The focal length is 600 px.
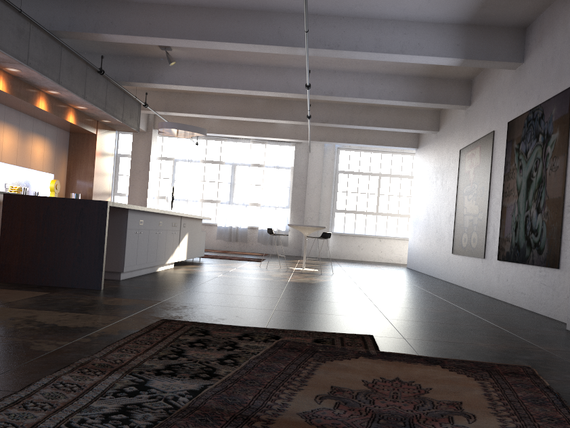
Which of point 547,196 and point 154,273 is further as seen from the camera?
point 154,273

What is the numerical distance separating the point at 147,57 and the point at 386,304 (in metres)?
7.42

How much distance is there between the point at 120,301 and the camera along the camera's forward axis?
18.7 ft

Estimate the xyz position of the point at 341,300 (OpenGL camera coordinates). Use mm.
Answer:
(682, -1041, -7178)

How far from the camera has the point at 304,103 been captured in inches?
576

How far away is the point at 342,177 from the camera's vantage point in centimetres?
2042

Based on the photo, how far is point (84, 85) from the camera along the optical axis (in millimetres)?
10150

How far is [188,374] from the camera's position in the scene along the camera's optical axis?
2.96m

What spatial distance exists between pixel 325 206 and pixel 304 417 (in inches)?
702

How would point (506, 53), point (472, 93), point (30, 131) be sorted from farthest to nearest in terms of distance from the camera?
point (472, 93)
point (30, 131)
point (506, 53)

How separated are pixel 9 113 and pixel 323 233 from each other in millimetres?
5912

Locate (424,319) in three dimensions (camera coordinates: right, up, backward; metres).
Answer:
(1.41, -1.06, -5.96)

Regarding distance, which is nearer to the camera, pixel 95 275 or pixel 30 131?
pixel 95 275

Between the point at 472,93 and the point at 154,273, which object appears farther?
the point at 472,93

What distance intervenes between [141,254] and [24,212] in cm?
207

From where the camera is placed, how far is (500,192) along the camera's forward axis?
30.3 feet

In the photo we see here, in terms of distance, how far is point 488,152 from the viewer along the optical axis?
396 inches

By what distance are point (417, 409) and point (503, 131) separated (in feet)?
24.9

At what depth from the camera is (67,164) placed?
12176 mm

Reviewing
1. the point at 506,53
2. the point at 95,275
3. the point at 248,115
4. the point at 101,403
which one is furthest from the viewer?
the point at 248,115

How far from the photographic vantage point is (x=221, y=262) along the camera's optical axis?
13220 millimetres

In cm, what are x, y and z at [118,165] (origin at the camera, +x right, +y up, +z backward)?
(-566, 164, -2059)

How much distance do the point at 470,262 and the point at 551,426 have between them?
8457mm
